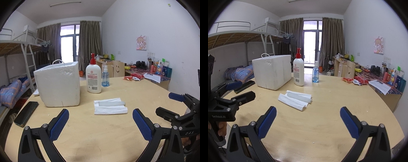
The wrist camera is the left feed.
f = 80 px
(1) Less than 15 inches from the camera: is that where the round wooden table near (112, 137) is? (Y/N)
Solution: Y
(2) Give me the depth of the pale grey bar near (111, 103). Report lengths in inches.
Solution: 11.8 inches
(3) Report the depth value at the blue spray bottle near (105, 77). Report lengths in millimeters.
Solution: 455 millimeters
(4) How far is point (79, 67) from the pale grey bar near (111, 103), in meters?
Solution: 3.499 meters
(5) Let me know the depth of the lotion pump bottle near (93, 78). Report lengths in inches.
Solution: 14.3 inches
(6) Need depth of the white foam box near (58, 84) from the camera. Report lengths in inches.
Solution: 9.6 inches
